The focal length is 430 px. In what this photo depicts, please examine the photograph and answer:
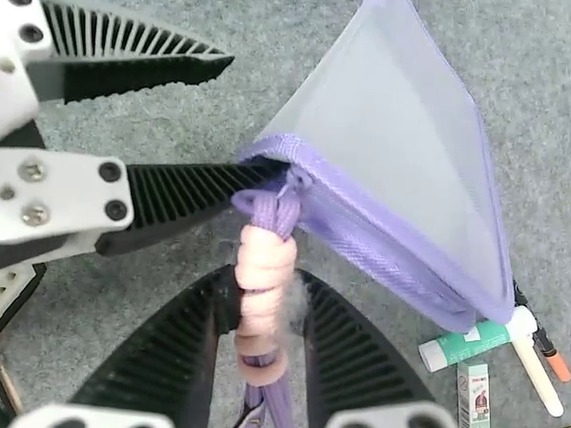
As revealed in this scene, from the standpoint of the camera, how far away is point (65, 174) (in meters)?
0.107

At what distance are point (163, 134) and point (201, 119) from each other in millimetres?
27

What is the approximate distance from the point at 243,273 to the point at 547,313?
0.994 feet

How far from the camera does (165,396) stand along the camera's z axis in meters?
0.083

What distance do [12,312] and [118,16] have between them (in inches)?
8.28

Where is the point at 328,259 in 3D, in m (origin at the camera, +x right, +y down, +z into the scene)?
(0.030, 0.032, 0.303)

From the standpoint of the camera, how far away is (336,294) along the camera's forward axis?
120mm

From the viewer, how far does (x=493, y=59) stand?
0.329 m

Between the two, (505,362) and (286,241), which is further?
(505,362)

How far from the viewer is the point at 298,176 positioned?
14.3 centimetres

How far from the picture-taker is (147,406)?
8.0 centimetres

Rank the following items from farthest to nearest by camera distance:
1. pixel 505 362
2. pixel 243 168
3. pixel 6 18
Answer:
1. pixel 505 362
2. pixel 243 168
3. pixel 6 18

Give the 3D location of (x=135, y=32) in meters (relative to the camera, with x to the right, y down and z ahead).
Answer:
(-0.049, -0.059, 0.141)

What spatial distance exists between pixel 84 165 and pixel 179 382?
0.060 meters

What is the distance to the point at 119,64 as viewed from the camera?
0.458 ft

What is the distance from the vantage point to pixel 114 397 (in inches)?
3.11

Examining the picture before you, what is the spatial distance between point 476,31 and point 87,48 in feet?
0.980

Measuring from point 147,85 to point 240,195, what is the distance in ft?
0.192

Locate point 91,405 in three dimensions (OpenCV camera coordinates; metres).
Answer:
(-0.034, 0.033, 0.076)

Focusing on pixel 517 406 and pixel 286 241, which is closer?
pixel 286 241

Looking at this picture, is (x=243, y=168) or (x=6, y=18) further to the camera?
(x=243, y=168)

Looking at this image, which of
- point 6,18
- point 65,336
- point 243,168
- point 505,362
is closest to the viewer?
point 6,18

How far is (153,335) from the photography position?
0.096 meters
